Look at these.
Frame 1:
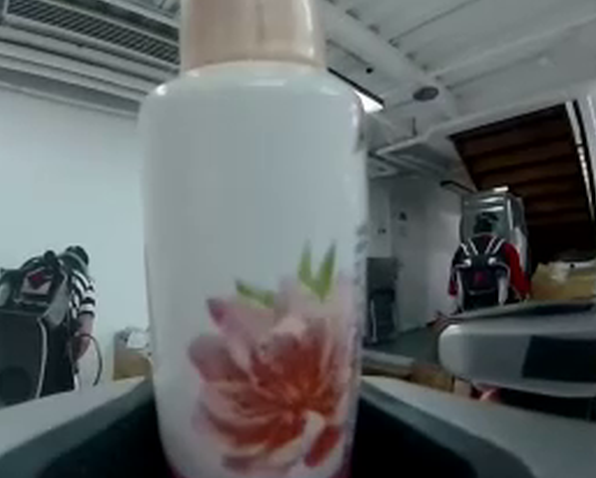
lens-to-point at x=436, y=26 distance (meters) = 2.3
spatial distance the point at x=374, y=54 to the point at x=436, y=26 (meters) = 0.5
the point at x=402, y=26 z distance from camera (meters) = 2.3
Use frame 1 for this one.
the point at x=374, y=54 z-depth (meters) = 2.5
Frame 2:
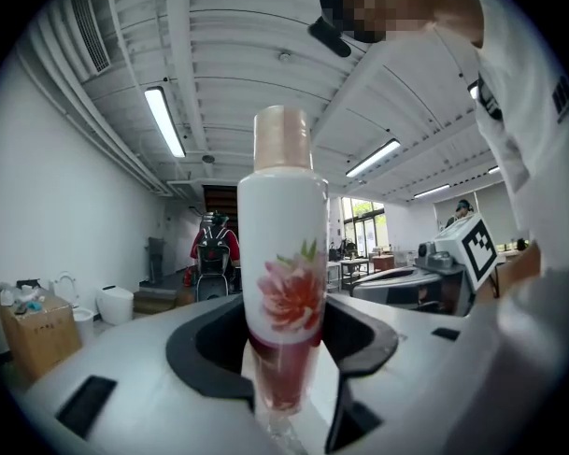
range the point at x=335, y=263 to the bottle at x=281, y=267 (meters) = 3.6
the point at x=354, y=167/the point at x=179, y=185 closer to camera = point at x=354, y=167
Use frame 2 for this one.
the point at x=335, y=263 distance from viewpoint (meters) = 3.3
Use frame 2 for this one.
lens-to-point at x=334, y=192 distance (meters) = 4.0
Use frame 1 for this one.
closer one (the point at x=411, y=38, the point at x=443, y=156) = point at x=411, y=38
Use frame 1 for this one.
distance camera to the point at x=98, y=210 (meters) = 2.6
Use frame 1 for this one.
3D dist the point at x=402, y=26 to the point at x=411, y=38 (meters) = 0.2
